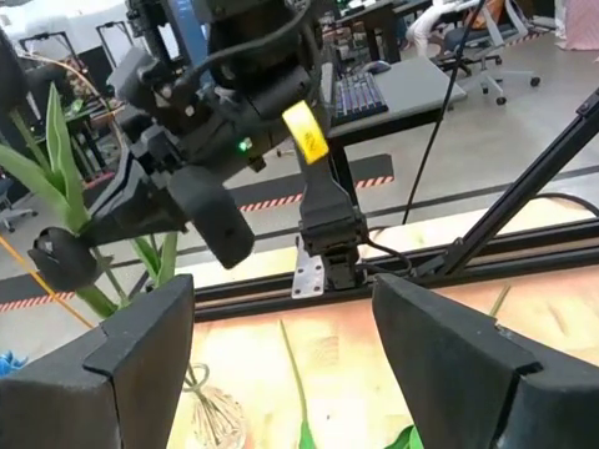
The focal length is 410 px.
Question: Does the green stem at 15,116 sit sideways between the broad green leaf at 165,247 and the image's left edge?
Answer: Yes

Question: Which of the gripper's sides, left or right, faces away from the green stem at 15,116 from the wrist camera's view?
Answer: Right

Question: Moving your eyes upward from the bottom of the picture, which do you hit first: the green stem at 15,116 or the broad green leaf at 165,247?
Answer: The broad green leaf

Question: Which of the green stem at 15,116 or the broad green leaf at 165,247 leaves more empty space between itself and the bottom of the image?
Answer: The green stem

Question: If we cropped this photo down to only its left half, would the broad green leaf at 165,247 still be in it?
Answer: Yes

